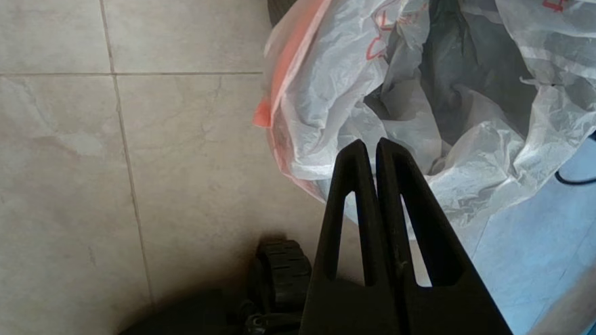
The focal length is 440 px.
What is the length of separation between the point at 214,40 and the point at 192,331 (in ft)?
1.192

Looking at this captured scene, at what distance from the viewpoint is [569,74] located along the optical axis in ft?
1.037

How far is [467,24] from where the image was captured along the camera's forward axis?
1.394 feet

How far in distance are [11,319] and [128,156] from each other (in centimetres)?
33.5

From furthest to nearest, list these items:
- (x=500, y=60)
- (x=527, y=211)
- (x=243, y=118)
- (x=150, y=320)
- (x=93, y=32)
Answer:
(x=527, y=211) > (x=150, y=320) > (x=243, y=118) > (x=93, y=32) > (x=500, y=60)

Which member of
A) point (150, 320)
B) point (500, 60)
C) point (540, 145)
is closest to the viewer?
point (540, 145)

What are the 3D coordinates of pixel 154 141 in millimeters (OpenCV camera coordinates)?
(-179, -32, 567)

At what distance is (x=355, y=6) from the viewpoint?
22.5 cm

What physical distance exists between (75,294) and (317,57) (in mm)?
610

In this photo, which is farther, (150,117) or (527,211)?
(527,211)

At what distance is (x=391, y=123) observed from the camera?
0.391 metres

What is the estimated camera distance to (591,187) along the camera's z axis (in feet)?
2.813

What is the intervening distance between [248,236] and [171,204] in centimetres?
12.9

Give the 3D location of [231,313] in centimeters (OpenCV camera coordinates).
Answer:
(-8.7, 19.3, 58.9)

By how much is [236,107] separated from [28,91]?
0.224m

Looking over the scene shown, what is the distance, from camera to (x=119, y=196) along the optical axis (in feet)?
1.978

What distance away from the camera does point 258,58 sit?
0.535m

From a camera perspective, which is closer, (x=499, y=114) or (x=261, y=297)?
(x=499, y=114)

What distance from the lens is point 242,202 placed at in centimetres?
64.9

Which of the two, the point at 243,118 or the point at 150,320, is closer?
the point at 243,118

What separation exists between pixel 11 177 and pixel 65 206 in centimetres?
6.9

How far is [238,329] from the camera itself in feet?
1.736

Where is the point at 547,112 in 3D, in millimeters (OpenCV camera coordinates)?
(194, -43, 328)
